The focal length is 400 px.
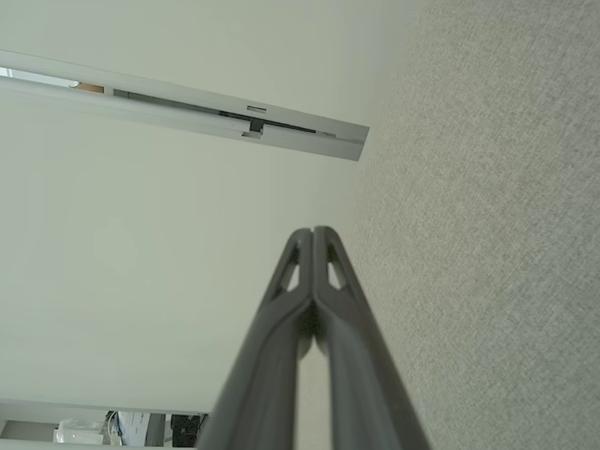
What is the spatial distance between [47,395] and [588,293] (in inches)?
55.86

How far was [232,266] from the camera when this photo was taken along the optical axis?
0.956 meters

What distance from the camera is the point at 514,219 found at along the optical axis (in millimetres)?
196

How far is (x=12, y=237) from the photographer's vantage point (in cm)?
85.1

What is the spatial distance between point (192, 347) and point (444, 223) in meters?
1.005

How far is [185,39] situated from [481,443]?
2.233 feet

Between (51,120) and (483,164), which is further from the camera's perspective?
(51,120)

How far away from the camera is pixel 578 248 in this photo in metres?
0.161

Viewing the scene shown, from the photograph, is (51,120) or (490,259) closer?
(490,259)

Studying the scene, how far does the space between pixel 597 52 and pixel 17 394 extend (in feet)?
4.921

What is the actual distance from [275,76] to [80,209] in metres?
0.491

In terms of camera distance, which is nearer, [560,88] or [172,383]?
[560,88]

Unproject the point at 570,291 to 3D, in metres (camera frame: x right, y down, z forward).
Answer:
(0.113, 0.028, 0.163)

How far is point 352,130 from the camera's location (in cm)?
77.5

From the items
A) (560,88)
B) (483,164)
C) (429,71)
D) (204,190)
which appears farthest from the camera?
(204,190)

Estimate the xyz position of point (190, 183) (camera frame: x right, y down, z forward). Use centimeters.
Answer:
(-22.3, -8.4, 81.6)

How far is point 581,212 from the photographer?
162 millimetres

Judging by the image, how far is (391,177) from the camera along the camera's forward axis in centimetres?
34.2

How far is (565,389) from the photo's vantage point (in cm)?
16.1

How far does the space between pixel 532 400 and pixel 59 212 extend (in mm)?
894

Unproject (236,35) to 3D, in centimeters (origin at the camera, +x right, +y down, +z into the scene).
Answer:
(-10.6, -32.0, 65.6)

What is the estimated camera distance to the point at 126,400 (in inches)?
48.17

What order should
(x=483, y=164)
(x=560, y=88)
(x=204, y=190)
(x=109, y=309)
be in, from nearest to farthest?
1. (x=560, y=88)
2. (x=483, y=164)
3. (x=204, y=190)
4. (x=109, y=309)
